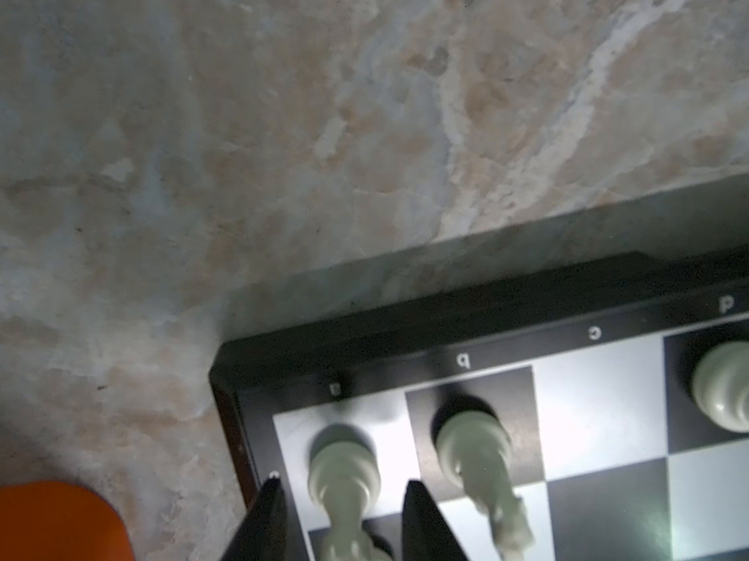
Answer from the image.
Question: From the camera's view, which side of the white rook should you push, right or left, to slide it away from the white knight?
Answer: right

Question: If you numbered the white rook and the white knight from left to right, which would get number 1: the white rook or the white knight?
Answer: the white rook

